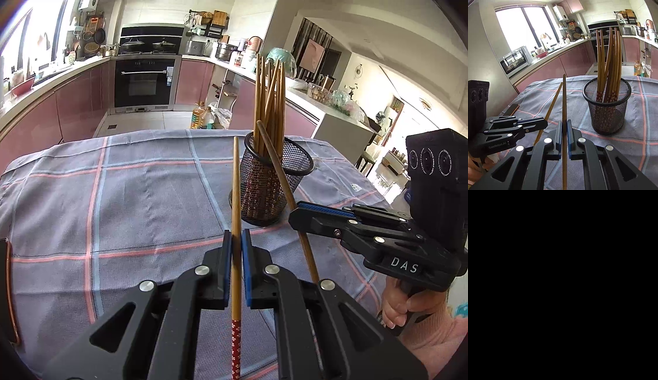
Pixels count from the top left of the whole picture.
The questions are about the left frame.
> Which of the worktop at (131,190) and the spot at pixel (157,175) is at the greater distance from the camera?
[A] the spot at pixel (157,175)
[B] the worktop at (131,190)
A
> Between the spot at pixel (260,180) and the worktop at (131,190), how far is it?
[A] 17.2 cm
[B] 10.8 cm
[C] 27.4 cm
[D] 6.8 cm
A
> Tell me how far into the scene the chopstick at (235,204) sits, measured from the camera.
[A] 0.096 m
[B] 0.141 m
B
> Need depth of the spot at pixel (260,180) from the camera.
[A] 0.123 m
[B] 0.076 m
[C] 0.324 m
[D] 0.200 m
D
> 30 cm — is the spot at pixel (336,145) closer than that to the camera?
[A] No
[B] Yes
A
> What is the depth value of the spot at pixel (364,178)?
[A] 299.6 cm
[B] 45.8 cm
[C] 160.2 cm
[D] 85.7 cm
B
